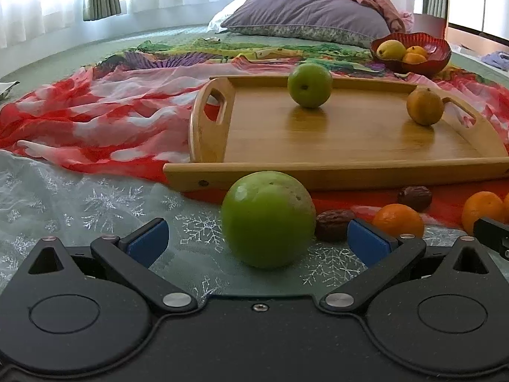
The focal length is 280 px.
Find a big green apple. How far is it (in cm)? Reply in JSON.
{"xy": [268, 219], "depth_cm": 13.6}
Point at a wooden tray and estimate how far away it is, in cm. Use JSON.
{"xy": [354, 145], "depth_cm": 27.3}
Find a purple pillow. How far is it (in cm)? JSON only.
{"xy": [306, 11], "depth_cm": 94.2}
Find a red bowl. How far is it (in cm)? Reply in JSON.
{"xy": [436, 58], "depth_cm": 56.6}
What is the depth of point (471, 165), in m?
0.208
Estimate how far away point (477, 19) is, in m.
1.065
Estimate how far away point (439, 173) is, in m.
0.210
